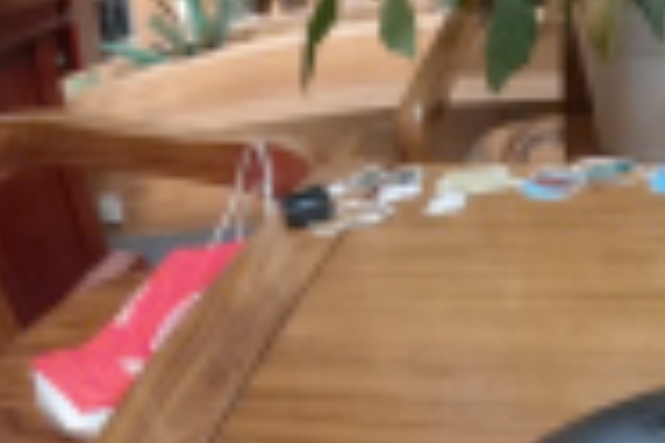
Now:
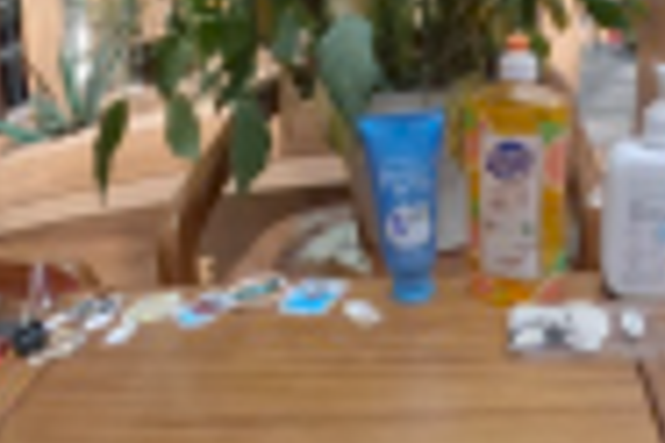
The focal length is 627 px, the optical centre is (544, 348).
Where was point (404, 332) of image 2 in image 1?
out of view
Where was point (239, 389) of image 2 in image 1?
[663, 264]
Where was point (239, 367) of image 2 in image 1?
[647, 243]
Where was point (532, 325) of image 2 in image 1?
out of view
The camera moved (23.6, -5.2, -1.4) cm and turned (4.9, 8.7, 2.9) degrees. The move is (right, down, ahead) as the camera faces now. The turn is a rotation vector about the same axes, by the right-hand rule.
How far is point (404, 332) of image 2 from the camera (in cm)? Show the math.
Same point in image 1: out of view, so can't triangulate
Depth by eye ≈ 48.8 cm
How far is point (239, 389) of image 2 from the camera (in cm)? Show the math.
Same point in image 1: (663, 264)
Lens distortion: too large to triangulate
Depth by eye ≈ 41.8 cm
